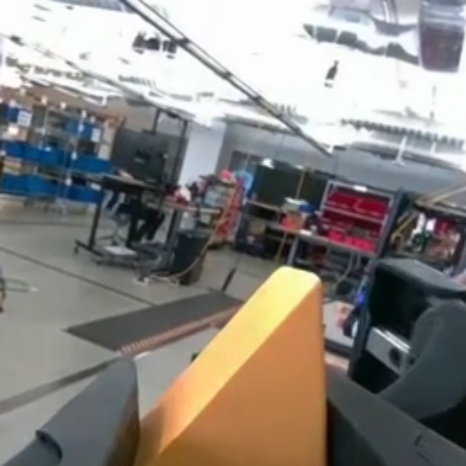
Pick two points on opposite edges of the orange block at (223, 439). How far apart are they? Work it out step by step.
Real size ≈ 2.7 cm
Endpoints: (142, 441), (325, 437)
Apparent size = √((325 - 142)² + (441 - 437)²) = 183 px
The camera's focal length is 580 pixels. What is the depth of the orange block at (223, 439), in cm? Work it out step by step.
Depth = focal length × real size / apparent size = 580 × 2.7 / 183 = 8.6 cm
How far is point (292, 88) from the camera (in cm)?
539.9
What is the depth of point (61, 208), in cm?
607.5
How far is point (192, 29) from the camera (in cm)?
532.5
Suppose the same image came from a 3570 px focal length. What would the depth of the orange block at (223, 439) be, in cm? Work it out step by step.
Depth = focal length × real size / apparent size = 3570 × 2.7 / 183 = 52.7 cm
